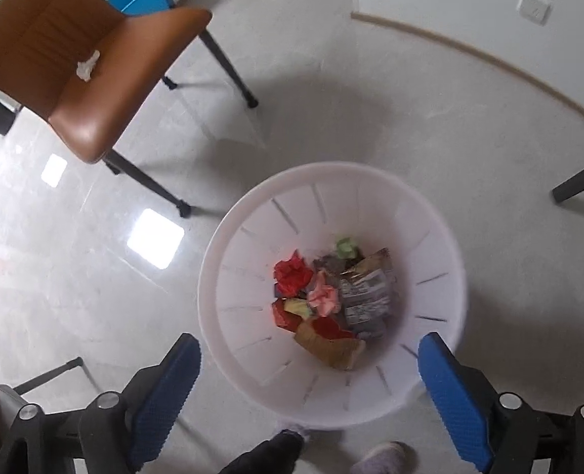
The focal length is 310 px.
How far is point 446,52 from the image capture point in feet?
2.966

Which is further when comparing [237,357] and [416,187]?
[416,187]

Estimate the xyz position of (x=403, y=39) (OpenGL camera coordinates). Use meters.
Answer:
(0.405, 0.757, -0.955)

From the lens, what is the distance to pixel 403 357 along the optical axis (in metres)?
0.326

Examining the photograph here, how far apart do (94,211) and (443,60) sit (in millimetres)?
1448

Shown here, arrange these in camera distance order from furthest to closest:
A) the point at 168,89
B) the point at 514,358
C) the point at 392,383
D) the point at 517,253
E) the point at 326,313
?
the point at 168,89 > the point at 517,253 > the point at 514,358 > the point at 326,313 > the point at 392,383

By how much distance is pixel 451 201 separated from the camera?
78.6cm

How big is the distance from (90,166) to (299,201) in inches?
49.16

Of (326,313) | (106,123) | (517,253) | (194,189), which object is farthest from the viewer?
(194,189)

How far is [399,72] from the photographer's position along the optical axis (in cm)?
92.2

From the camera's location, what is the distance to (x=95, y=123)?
54.8cm

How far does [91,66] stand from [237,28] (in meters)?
0.785

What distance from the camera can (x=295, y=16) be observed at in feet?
3.605

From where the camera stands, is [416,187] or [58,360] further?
[58,360]

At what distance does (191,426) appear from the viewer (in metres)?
0.805

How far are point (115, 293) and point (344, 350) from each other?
0.915 m

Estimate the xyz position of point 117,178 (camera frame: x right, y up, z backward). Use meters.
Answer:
(-0.695, 0.241, -1.092)

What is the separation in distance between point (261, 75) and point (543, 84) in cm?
106.6

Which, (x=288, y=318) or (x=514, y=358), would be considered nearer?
(x=288, y=318)

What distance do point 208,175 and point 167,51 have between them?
1.534ft

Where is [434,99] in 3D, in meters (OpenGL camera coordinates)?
(0.455, 0.455, -0.870)

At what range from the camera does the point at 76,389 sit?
0.933m

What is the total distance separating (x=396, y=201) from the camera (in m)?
0.308
